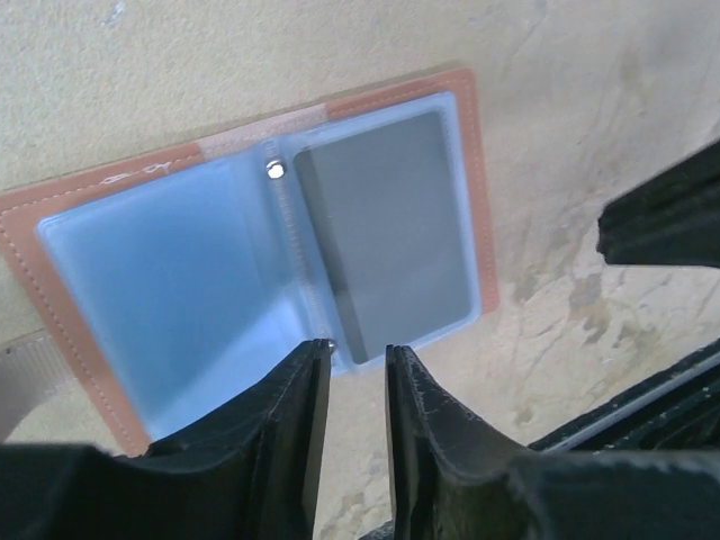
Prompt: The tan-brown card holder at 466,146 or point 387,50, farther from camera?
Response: The tan-brown card holder at 466,146 is further away.

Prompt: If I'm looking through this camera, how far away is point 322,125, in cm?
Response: The depth is 17cm.

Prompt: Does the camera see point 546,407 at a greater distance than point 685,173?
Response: yes

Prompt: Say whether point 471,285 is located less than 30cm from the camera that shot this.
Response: yes

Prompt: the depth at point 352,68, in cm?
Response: It's about 16cm away.

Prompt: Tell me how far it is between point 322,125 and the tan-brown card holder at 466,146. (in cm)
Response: ~6cm

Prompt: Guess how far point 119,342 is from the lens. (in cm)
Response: Around 15cm.

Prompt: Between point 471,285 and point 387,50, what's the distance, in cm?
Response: They're about 10cm apart.

